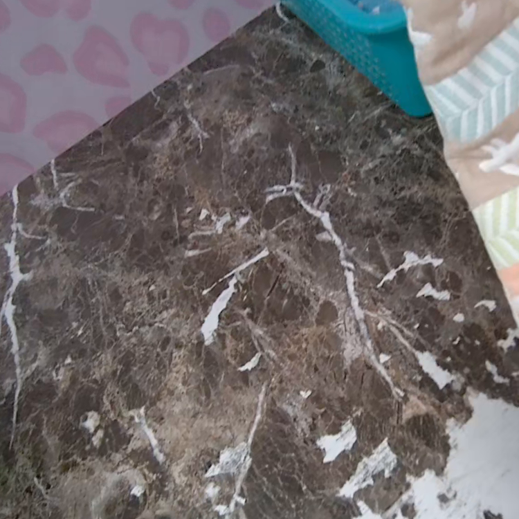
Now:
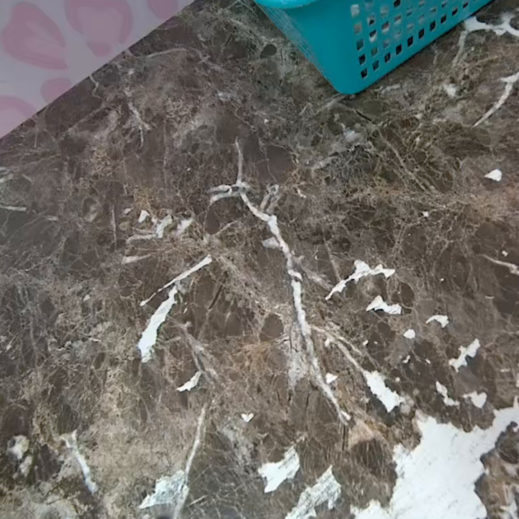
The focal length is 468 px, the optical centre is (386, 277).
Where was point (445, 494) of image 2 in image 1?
[497, 464]
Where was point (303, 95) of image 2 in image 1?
[351, 104]
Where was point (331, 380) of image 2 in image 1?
[385, 360]
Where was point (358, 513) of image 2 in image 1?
[414, 481]
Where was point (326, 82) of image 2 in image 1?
[374, 92]
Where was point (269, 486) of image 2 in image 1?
[328, 457]
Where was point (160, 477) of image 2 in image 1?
[224, 449]
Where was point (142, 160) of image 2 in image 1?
[201, 165]
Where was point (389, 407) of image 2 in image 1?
[441, 385]
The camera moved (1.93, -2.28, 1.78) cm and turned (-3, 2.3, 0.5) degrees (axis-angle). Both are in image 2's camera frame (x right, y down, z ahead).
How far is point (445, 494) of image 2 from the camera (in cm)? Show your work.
Match in image 1: (497, 464)
Lens distortion: small, but non-square pixels can throw off triangulation
Estimated depth ≈ 23.0 cm
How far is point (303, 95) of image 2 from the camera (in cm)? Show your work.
Match in image 1: (351, 104)
Lens distortion: small, but non-square pixels can throw off triangulation
Estimated depth ≈ 37.6 cm
